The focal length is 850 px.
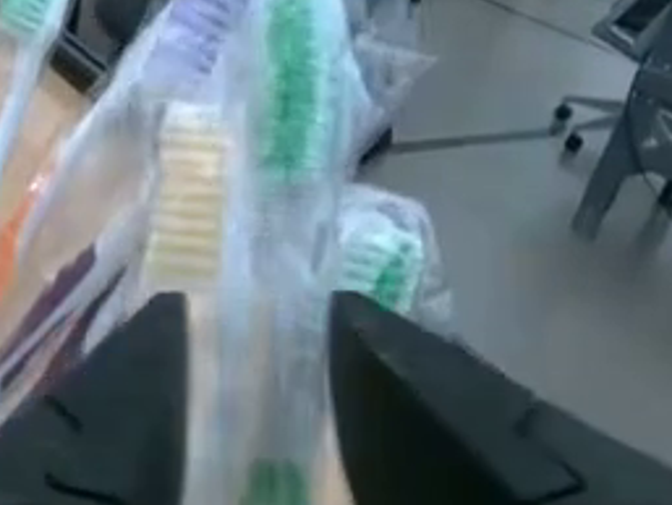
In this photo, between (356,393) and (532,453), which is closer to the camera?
(532,453)

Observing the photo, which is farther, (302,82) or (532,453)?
(302,82)

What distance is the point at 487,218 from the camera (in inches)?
102.05

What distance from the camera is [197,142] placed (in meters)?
0.119

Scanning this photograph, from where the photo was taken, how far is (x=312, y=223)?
116 millimetres

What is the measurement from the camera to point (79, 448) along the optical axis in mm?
64

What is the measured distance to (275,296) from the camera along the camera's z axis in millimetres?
113

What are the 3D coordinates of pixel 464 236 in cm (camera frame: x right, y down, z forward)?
(33.6, -4.8, 244.4)

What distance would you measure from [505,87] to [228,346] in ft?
12.508

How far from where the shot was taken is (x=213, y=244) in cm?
11.4

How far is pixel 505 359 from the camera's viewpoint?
77.76 inches

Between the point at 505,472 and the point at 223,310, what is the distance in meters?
0.053

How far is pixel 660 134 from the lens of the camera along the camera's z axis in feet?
9.169

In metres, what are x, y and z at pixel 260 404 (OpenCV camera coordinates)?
(-0.010, 0.019, 0.110)

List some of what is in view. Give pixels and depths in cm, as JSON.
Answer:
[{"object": "shaft", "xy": [249, 474], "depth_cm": 11.0}]

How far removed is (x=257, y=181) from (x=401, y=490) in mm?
49

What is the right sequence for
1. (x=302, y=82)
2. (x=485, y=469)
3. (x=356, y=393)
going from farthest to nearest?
(x=302, y=82) > (x=356, y=393) > (x=485, y=469)

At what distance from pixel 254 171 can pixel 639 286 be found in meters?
2.504
